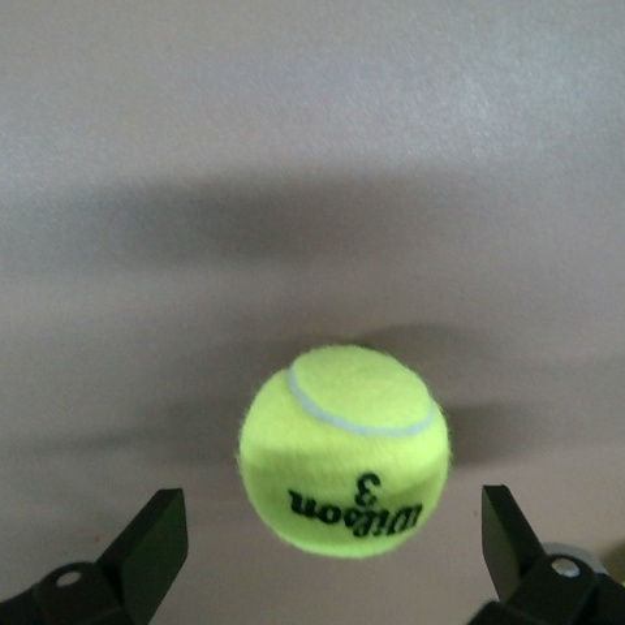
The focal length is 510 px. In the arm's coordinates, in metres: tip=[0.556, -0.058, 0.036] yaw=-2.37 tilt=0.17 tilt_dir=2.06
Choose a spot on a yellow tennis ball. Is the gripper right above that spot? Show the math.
Yellow tennis ball: pixel (345, 449)
Going straight down, the gripper lands at: (334, 497)
Gap right in the picture ≈ 0.006 m
Gap up in the picture ≈ 0.026 m
Picture right, in the arm's axes = (cos(yaw), sin(yaw)) = (cos(-2.37), sin(-2.37)) = (-0.717, -0.697)
Picture up, in the arm's axes = (-sin(yaw), cos(yaw)) = (0.697, -0.717)
Move = gap right × picture right + gap up × picture up = 0.006 × (-0.717, -0.697) + 0.026 × (0.697, -0.717) = (0.014, -0.023) m
New position = tip + move = (0.556, -0.058) + (0.014, -0.023) = (0.570, -0.081) m
Distance to move = √(0.014² + (-0.023)²) = 0.027 m
Lined up (within 0.02 m)? 0.027 ≥ 0.02, so no
